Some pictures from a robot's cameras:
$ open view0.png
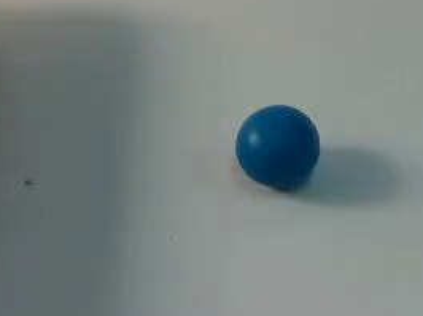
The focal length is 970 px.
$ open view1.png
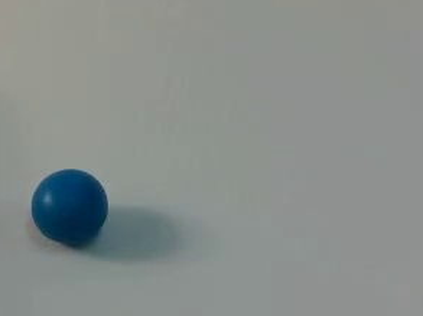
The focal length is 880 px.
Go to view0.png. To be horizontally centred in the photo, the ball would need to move left.
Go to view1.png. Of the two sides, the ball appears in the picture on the left.
